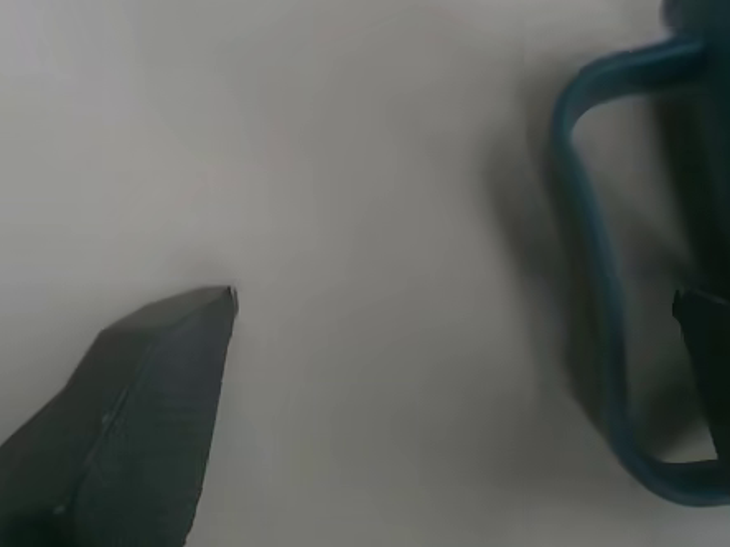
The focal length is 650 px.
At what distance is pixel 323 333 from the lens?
10.8 cm

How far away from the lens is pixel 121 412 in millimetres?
65

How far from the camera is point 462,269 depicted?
0.113 meters

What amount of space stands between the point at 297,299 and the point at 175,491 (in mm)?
38

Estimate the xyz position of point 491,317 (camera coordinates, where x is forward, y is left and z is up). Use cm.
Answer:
(11.2, -2.2, -0.8)

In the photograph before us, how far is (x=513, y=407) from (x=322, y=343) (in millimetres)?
34

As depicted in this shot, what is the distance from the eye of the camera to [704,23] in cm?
9.4

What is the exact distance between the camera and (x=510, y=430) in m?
0.108

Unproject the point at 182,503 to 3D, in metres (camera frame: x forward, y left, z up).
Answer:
(0.081, 0.022, -0.028)

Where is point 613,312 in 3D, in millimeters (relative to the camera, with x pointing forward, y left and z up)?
(96, -38, -6)

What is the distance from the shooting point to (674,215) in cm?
11.3

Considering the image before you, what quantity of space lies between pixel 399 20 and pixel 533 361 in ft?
0.219

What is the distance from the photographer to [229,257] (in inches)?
4.21

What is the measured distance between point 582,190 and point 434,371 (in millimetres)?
38

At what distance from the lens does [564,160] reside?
3.89 inches

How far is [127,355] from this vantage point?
0.072 meters

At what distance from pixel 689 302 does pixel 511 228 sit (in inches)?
1.31

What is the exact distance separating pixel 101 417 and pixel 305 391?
0.147 ft
